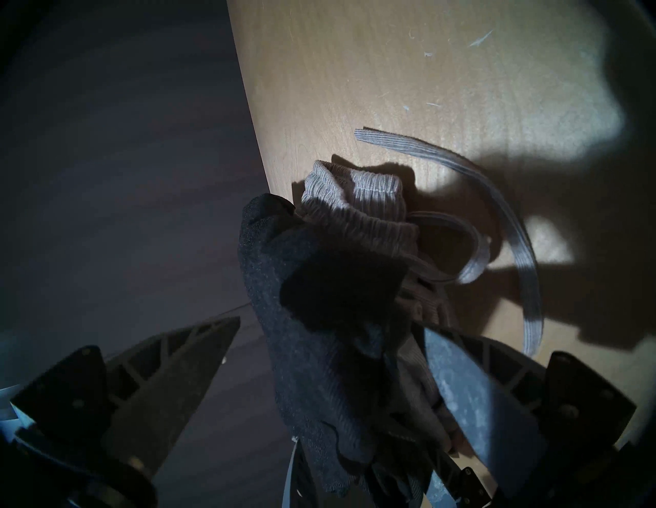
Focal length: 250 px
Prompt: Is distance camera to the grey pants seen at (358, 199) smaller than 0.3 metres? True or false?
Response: True.

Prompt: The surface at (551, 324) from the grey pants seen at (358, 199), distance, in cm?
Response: About 12.8 centimetres apart.

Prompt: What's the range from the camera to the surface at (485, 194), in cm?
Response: Roughly 11.5 centimetres from the viewpoint.

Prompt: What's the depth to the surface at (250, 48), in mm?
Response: Roughly 301 millimetres.

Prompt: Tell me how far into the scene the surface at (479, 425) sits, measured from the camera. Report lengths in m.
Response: Depth: 0.062 metres.

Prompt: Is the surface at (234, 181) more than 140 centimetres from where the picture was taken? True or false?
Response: False.

